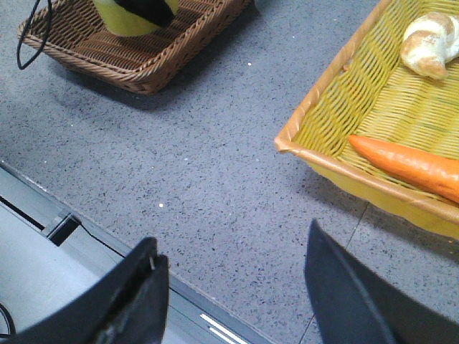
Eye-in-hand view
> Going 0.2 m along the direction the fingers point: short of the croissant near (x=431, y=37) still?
Yes.
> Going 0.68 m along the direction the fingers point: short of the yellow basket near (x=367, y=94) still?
No.
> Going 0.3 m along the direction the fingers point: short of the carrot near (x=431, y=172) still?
No.
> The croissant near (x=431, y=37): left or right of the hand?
Right.
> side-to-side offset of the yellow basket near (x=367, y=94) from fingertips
Right 6.0 in.
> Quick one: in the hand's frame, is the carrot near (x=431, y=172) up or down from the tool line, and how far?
Down 1.6 in.
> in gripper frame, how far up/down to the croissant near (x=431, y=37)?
Up 2.5 in.
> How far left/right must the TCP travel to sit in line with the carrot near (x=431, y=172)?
Right 6.6 in.
